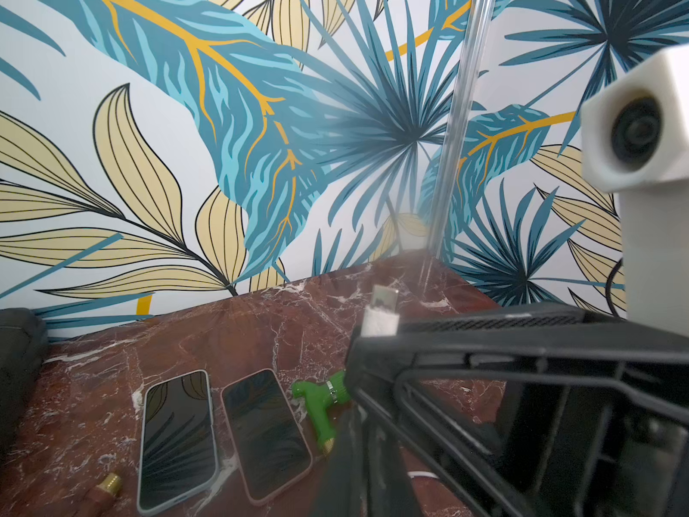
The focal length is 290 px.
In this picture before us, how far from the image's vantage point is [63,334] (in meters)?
0.494

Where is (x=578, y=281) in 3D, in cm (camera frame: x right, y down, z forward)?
(44.7, 4.2, 51.9)

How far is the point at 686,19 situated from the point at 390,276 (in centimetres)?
57.7

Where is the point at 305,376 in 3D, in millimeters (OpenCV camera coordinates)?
(-57, 167, 445)

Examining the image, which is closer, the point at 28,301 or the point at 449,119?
the point at 28,301

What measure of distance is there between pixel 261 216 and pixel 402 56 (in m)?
0.409

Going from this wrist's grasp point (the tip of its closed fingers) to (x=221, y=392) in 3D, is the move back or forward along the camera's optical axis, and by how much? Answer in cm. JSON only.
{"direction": "forward", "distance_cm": 31.1}

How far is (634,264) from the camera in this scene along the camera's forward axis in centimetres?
9.4

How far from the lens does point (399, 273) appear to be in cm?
69.0

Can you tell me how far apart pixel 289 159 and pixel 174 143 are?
0.598 feet

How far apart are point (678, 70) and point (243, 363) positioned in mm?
498

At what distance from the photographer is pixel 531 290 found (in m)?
0.606

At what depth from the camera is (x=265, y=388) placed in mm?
411

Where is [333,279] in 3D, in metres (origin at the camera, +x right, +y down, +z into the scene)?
(-0.022, 0.044, 0.653)

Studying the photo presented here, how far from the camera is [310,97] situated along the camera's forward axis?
520 mm

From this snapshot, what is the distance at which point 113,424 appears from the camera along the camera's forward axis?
0.378 meters

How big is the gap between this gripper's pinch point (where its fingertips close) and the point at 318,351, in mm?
404

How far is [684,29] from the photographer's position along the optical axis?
1.146ft

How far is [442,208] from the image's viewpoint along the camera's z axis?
0.771m

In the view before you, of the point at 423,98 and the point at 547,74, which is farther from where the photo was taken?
the point at 423,98

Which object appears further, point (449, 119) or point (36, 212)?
point (449, 119)

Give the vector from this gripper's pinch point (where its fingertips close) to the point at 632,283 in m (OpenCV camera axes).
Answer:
(0.097, -0.042, 0.002)

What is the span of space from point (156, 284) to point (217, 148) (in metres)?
0.249

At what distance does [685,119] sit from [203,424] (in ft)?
1.508

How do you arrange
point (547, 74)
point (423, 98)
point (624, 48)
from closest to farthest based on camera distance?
1. point (624, 48)
2. point (547, 74)
3. point (423, 98)

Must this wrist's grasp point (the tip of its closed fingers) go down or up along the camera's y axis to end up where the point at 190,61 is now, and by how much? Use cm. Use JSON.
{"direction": "up", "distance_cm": 31.0}

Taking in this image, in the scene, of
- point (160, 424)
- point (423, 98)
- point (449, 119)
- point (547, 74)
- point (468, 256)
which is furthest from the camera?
point (468, 256)
